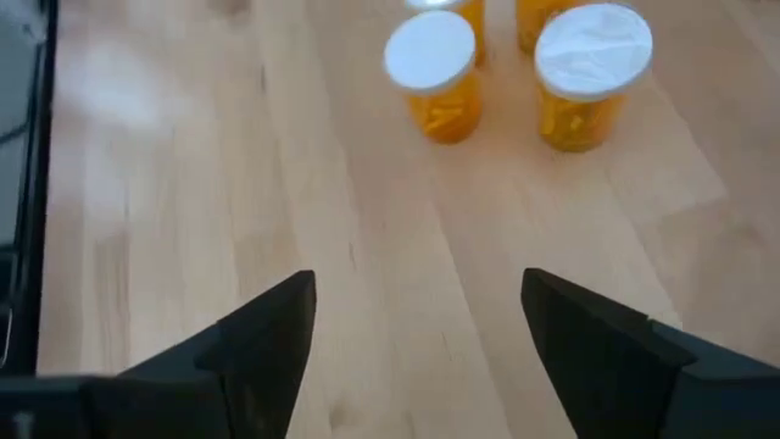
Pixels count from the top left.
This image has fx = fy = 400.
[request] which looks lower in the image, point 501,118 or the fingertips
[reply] The fingertips.
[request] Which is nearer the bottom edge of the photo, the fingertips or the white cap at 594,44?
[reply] The fingertips.
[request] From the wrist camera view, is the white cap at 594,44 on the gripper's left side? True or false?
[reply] False.
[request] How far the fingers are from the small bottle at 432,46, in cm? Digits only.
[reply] 13.2
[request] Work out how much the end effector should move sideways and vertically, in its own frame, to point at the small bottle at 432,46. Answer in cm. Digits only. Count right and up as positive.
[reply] [1.1, 6.7]
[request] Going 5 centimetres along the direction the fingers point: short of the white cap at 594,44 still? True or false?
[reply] True.
